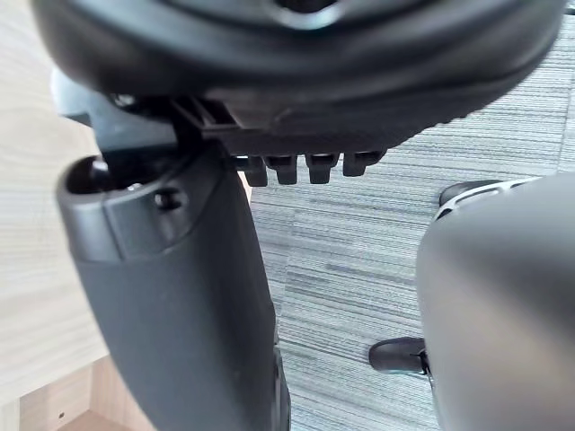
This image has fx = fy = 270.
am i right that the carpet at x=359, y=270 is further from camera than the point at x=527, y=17 Yes.
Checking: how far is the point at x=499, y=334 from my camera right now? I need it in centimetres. 14.8 centimetres.
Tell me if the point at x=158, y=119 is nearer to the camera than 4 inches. Yes.
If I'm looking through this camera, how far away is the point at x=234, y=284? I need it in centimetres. 6.1 centimetres.
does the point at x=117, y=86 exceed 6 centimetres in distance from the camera No.
